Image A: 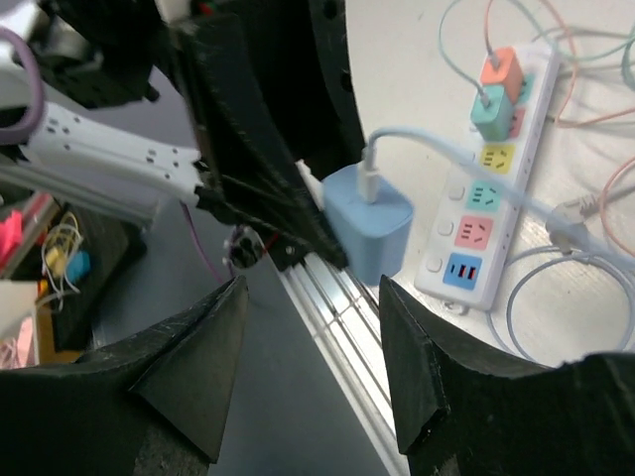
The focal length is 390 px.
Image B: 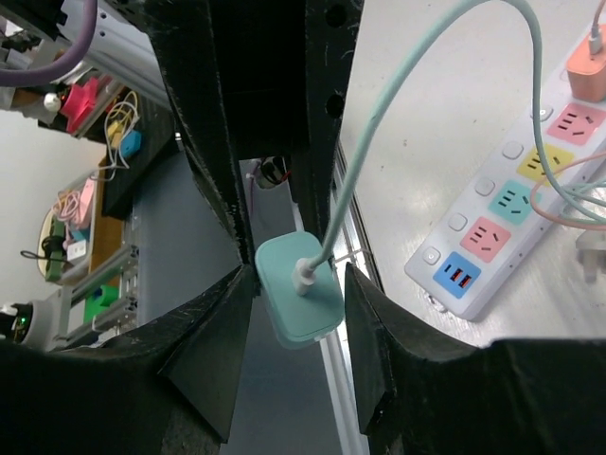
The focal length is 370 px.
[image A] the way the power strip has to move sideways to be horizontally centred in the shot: left.
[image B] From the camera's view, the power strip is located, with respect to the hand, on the right.
